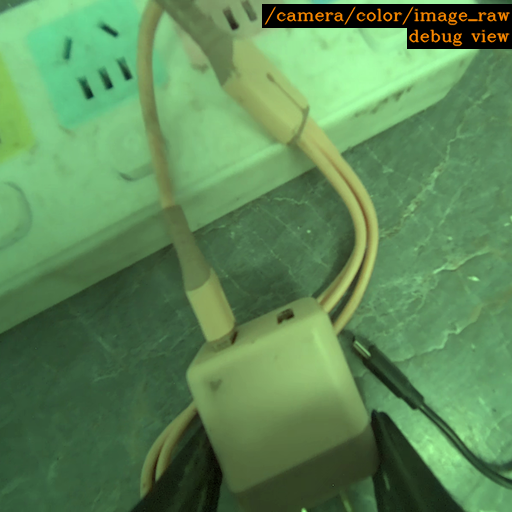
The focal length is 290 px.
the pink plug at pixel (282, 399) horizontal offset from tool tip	left: 0.4 centimeters
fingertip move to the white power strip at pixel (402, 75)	right: 3.2 centimeters, then up: 9.5 centimeters, then forward: 4.1 centimeters
